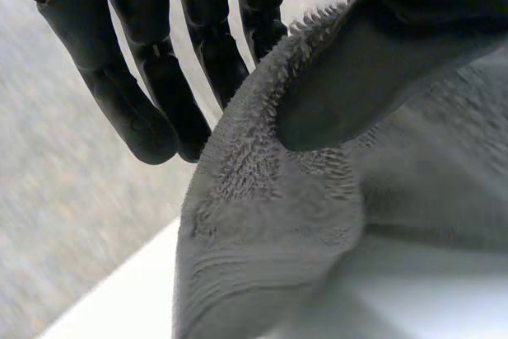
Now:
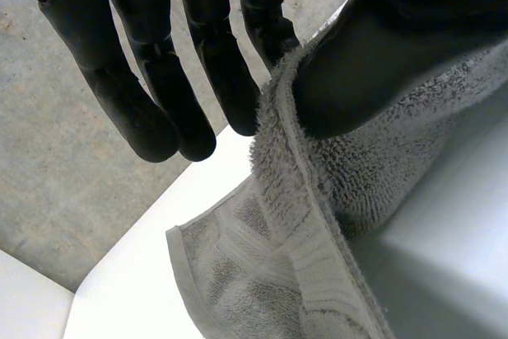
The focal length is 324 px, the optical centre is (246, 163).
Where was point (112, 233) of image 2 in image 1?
[63, 301]
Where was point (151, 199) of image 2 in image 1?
[114, 265]
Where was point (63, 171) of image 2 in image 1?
[18, 226]
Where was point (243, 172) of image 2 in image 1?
hidden
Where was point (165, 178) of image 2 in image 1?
[133, 244]
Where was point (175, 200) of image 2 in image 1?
[139, 274]
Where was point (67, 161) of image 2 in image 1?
[24, 216]
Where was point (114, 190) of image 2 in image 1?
[73, 253]
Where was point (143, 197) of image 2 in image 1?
[106, 263]
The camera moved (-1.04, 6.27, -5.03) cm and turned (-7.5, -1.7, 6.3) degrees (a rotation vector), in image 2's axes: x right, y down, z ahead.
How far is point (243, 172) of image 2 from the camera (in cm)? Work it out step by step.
Same point in image 1: hidden, so can't triangulate
Depth ≈ 49.3 cm
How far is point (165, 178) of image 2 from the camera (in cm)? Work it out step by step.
Same point in image 1: (133, 244)
Lens distortion: small
Without the rotation = (133, 244) rotated by (7.5, 1.7, -6.3) degrees = (153, 211)
Disparity in y = 211 - 178 = 33 px
Pixels from centre = 211 - 163 = 48 px
Depth = (focal length × move down - pixels from centre × move ahead) / disparity = (324 × 6.27 - 48 × (-5.03)) / 33 = (2031.48 - (-241.44)) / 33 = 2272.92 / 33 = 68.9 cm
